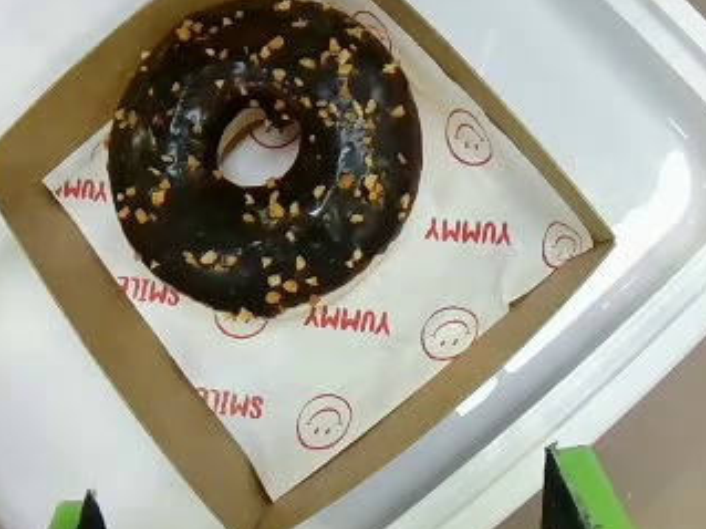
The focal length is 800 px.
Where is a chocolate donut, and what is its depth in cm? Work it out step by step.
Pixel: (257, 251)
Edge pixels: (149, 267), (376, 40)
Size in the image = √((376 − 149)² + (267 − 40)²) = 321 px
Physical size ≈ 9.1 cm
Distance from the camera = focal length × physical size / size in the image = 800 × 9.1 / 321 = 22.7 cm
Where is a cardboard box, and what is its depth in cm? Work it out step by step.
Pixel: (76, 107)
Edge pixels: (123, 25), (446, 413)
Size in the image = √((446 − 123)² + (413 − 25)²) = 505 px
Physical size ≈ 14.9 cm
Distance from the camera = focal length × physical size / size in the image = 800 × 14.9 / 505 = 23.6 cm
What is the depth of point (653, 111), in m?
0.22
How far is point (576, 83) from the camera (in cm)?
23.2
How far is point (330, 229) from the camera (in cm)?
21.1
